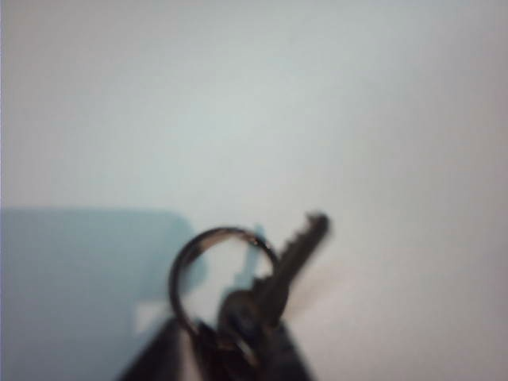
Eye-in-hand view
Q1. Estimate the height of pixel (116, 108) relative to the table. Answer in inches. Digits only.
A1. 0

